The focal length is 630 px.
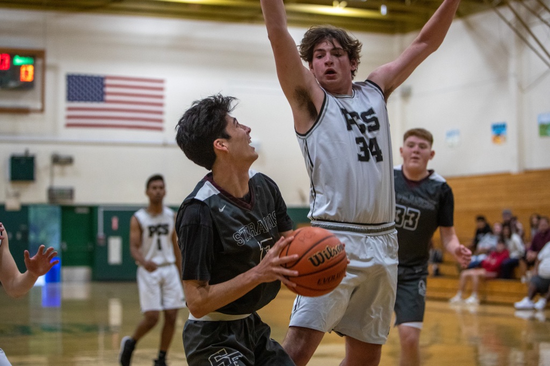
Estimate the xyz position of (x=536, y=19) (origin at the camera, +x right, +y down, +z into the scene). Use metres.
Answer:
(7.28, -4.56, 17.58)

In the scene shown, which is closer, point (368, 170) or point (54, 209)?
point (368, 170)

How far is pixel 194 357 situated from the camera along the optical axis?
2953mm

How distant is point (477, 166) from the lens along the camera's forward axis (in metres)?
19.5

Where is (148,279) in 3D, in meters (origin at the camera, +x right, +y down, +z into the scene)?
(-1.49, 1.14, 7.43)

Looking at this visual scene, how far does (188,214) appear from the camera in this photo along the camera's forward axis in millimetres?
2902

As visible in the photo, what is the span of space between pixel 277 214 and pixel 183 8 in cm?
1860

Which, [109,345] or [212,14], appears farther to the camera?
[212,14]

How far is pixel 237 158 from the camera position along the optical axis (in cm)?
306

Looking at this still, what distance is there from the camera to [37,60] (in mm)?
19328

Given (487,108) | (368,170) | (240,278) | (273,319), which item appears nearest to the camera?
(240,278)

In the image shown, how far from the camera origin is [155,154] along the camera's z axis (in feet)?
68.7

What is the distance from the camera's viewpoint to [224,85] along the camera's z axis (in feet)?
70.5

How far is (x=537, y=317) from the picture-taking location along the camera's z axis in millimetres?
10906

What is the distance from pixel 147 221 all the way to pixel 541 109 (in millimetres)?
13716

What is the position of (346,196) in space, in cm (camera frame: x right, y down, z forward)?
(39, 8, 346)

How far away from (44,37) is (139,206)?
242 inches

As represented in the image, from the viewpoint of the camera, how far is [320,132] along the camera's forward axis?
3504mm

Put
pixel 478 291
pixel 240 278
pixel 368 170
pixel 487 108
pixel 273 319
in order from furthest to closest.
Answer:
pixel 487 108
pixel 478 291
pixel 273 319
pixel 368 170
pixel 240 278

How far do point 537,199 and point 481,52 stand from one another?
16.6ft

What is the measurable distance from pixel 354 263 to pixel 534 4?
1669 cm

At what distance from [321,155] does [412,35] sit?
65.3 ft
